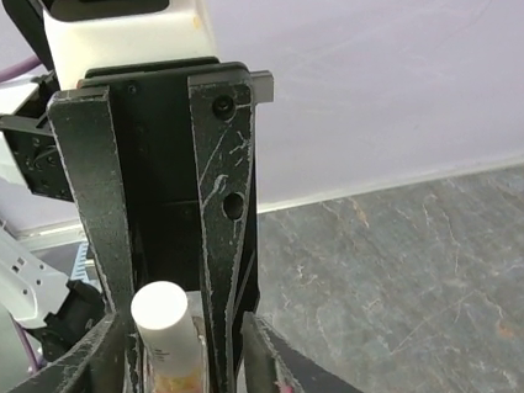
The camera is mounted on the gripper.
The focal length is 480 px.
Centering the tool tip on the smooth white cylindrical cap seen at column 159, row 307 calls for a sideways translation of 0.007 metres to the left.
